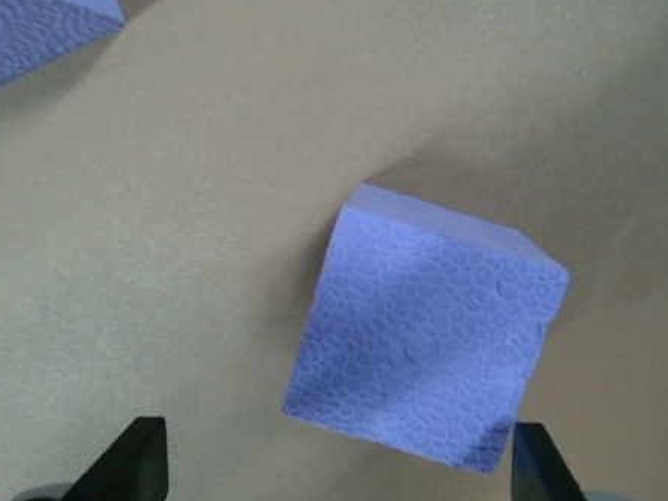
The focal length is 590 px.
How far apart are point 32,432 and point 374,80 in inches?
7.17

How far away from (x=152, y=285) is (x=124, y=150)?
0.048m

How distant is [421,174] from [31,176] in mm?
136

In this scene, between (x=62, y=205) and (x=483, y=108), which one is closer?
(x=483, y=108)

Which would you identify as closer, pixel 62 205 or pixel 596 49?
pixel 596 49

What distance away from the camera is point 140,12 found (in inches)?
7.67

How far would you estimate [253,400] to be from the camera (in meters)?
0.220

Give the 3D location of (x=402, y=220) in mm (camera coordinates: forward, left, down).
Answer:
(144, -17, -7)

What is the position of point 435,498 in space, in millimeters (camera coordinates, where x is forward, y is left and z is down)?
(221, -38, 93)

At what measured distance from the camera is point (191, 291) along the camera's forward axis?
0.213 m

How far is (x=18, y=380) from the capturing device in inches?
8.95

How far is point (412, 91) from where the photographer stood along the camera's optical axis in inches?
7.53

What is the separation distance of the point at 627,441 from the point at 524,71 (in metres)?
0.138

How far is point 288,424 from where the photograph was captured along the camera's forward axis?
0.723ft

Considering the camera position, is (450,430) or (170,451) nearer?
(450,430)

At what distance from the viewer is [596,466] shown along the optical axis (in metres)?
0.212

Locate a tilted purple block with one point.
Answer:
(426,327)

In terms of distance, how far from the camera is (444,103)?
19.1 centimetres
